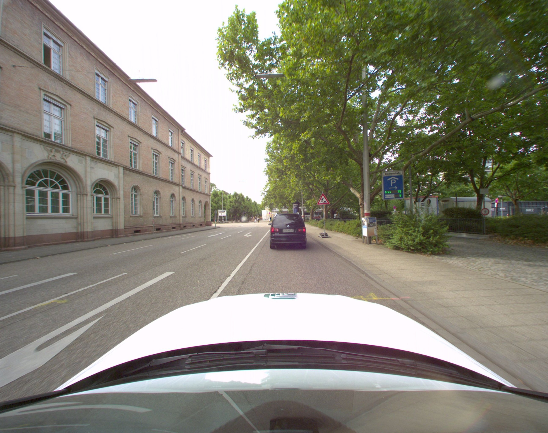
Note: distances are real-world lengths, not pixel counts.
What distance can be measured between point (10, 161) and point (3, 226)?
3.16 m

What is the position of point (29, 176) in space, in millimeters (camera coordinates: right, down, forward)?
(-13102, -2032, 10803)

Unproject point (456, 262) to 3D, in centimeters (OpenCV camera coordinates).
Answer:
(514, 135, 591)

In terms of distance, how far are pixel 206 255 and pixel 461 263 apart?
27.4 feet

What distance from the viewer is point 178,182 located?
26771mm

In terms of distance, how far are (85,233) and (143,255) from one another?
30.4ft

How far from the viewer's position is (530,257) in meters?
6.35

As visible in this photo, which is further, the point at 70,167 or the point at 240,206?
the point at 240,206

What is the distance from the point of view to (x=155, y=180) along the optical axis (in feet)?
71.4

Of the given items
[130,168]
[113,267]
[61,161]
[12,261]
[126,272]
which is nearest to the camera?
[126,272]

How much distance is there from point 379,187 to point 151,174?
20.9 m

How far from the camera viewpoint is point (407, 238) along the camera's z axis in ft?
24.8

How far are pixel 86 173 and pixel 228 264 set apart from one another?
1422 centimetres

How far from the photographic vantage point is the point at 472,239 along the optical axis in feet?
36.9

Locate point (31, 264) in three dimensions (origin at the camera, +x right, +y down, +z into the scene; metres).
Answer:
(-8.64, 1.71, 7.18)

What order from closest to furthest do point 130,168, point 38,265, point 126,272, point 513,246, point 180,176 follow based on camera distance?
point 126,272 → point 38,265 → point 513,246 → point 130,168 → point 180,176

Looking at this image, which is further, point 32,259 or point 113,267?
point 32,259

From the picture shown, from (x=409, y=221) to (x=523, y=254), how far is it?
133 inches

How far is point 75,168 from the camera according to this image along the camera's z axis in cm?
1319

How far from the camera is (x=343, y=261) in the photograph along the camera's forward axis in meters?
6.84

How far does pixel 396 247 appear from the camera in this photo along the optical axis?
8092mm

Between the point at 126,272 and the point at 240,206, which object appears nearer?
the point at 126,272

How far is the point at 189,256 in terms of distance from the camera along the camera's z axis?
7876 mm
